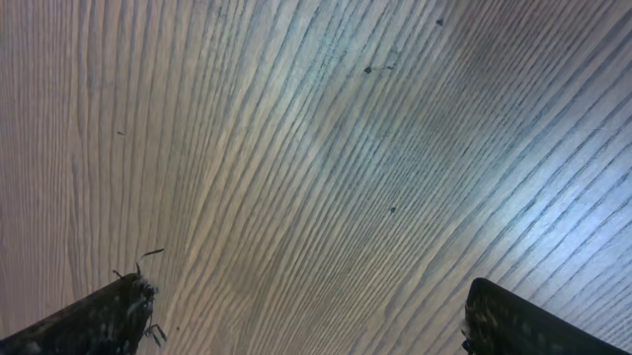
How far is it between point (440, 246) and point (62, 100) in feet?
0.988

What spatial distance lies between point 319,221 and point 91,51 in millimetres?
201

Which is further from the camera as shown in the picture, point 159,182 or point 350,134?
point 159,182

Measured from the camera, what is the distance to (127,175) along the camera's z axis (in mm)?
260

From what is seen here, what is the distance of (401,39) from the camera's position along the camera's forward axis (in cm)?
17.1

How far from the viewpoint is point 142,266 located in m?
0.299

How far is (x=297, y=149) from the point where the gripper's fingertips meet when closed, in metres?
0.128

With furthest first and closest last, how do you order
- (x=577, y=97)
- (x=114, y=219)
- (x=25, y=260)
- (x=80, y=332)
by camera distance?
1. (x=25, y=260)
2. (x=114, y=219)
3. (x=577, y=97)
4. (x=80, y=332)

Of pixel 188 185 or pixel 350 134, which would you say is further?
pixel 188 185

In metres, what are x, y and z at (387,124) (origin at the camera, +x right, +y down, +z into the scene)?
(0.044, -0.030, 0.190)

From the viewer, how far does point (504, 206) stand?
0.190 meters

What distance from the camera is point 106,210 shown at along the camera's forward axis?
283 millimetres

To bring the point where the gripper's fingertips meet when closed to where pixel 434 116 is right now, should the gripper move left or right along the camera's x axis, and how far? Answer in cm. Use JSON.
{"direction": "right", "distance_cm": 6.9}

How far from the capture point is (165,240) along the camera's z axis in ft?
0.911

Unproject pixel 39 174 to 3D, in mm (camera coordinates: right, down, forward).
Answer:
(-249, -2, 288)

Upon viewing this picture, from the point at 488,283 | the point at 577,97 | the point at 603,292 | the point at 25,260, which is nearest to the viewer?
the point at 488,283

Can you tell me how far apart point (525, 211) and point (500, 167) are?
3.3 centimetres

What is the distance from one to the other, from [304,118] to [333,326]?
0.175 m

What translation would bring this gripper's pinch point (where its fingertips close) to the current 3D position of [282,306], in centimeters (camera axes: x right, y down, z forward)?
(-2.6, 7.6, 17.6)

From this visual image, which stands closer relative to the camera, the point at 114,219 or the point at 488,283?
the point at 488,283

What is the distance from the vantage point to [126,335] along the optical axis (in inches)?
3.18

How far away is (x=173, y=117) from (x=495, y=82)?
0.670ft

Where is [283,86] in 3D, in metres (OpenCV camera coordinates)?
(-0.018, -0.055, 0.197)

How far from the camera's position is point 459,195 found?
195mm

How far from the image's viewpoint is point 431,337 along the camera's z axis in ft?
0.799

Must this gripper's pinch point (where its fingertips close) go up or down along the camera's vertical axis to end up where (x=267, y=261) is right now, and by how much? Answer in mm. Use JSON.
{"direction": "down", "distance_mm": 34}
